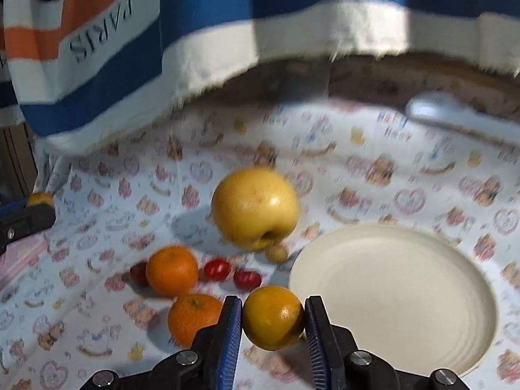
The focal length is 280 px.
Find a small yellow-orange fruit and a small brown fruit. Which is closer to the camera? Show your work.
Small yellow-orange fruit: at (273, 323), depth ≈ 11.0 cm
Small brown fruit: at (276, 252), depth ≈ 28.5 cm
Depths: 11.0 < 28.5
Closer: small yellow-orange fruit
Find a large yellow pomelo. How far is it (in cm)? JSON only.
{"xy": [256, 208], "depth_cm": 26.1}
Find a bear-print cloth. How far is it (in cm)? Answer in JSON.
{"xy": [365, 178], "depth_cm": 29.8}
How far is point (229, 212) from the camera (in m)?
0.266
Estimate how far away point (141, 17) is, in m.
0.218
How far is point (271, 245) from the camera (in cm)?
28.9
